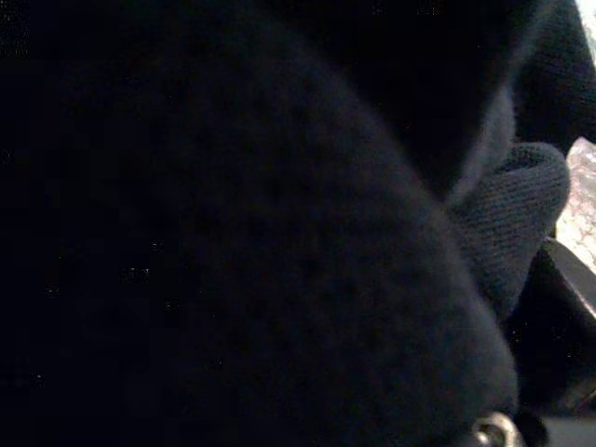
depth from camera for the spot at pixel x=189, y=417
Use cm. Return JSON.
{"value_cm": 6.2}

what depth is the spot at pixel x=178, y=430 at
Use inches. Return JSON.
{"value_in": 2.4}

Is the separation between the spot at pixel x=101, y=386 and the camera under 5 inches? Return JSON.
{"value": true}

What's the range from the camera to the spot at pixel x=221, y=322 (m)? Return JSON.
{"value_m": 0.063}

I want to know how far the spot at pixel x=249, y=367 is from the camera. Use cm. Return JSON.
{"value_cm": 6.7}

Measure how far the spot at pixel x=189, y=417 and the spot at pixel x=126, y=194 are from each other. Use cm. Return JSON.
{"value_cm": 3.9}

